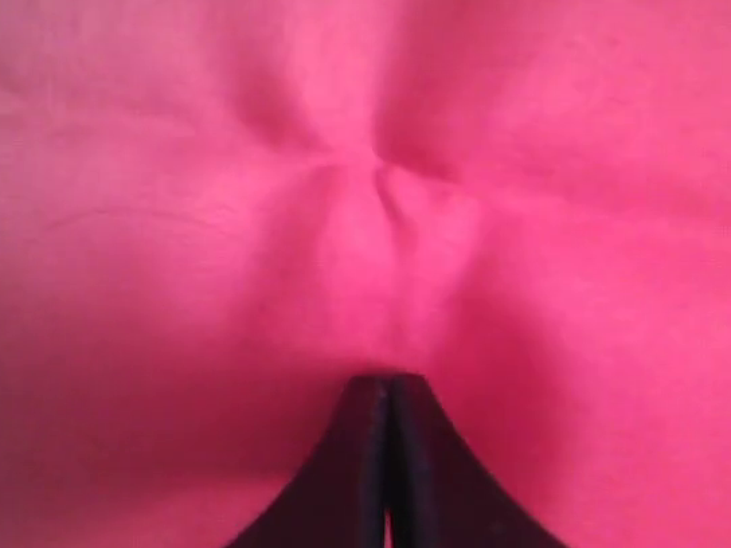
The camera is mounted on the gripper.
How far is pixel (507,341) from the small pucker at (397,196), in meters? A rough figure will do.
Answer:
0.03 m.
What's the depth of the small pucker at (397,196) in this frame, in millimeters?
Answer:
114 mm.
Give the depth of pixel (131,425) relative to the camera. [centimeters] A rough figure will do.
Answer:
12 cm.
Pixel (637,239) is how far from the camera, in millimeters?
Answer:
114 mm.
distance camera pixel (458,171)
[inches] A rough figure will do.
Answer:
4 in.
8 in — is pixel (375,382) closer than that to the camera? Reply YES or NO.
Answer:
YES.
